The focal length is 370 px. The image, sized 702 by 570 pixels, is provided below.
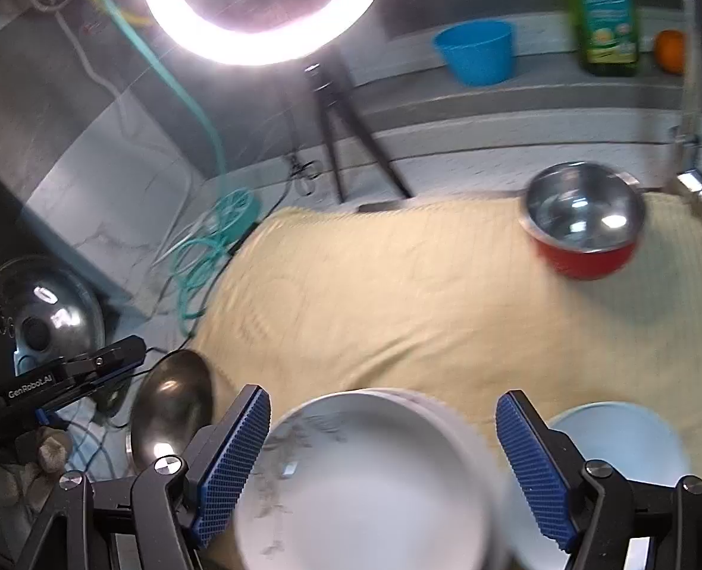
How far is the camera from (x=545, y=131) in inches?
15.91

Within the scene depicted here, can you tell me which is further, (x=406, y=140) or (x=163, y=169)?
(x=163, y=169)

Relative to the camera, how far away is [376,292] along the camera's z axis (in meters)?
0.357

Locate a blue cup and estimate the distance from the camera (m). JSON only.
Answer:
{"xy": [476, 49], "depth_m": 0.358}

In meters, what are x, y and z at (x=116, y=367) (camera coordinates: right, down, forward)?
(-0.164, 0.055, 0.213)

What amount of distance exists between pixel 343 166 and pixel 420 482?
18.99 inches

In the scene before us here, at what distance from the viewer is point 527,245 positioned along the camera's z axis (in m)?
0.311

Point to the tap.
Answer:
(699, 100)

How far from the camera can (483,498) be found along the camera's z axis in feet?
0.560

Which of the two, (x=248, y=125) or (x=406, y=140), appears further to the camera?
(x=248, y=125)

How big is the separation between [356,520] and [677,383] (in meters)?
0.261

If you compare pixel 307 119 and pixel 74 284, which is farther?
pixel 74 284

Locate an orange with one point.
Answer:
[670, 49]

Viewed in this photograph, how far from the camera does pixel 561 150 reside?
0.402m

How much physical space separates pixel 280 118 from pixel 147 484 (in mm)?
575

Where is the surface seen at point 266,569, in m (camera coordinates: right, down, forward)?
(-0.066, 0.202, 0.200)

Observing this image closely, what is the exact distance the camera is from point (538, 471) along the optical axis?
0.241 ft

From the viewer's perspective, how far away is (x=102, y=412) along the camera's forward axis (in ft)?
1.665

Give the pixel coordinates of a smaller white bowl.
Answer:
(616, 456)

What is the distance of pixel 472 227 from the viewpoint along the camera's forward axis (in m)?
0.355

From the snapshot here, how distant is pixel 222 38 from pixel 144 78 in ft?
1.047
